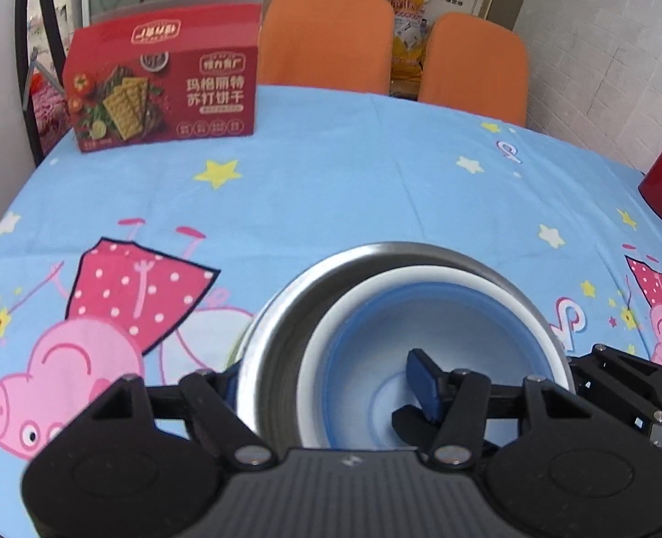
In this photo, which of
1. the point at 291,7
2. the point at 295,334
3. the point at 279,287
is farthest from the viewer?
the point at 291,7

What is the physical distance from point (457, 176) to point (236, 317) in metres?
0.285

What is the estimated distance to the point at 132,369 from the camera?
0.180 meters

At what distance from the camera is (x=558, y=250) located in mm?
306

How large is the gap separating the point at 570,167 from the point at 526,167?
135 millimetres

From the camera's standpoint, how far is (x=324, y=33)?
0.715 m

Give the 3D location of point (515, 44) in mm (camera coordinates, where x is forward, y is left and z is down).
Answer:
(756, -544, -692)

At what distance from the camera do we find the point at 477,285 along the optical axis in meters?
0.138

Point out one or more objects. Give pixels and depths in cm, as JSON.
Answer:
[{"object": "red cracker box", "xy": [164, 86], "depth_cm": 28.5}, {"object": "round table", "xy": [344, 189], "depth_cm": 31.3}]

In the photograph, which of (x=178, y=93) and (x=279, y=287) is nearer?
(x=279, y=287)

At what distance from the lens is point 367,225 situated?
28.5cm

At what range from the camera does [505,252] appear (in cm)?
29.1

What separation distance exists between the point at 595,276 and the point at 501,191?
149mm

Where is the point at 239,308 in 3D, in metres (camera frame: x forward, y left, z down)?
(0.219, 0.061, 0.026)

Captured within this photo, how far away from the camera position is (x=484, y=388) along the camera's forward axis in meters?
0.085

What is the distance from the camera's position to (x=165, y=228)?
25.5 cm

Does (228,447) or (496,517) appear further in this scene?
(228,447)

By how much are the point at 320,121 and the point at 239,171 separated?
0.467ft
